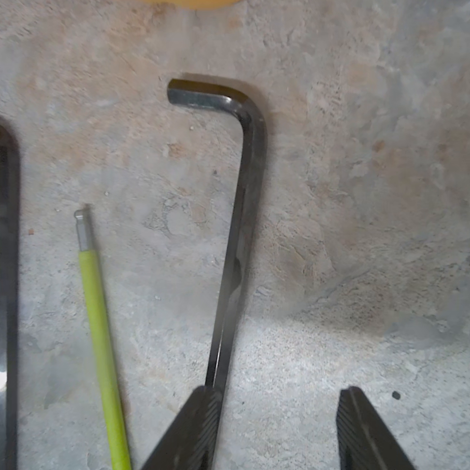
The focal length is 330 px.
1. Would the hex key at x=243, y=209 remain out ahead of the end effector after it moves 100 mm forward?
No.
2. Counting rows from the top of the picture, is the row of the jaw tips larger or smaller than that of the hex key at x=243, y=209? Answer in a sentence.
The row number is larger for the jaw tips.
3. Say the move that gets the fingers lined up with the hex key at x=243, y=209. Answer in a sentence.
For a straight-on approach to the hex key at x=243, y=209, shift the end effector 17 mm left and 22 mm up.
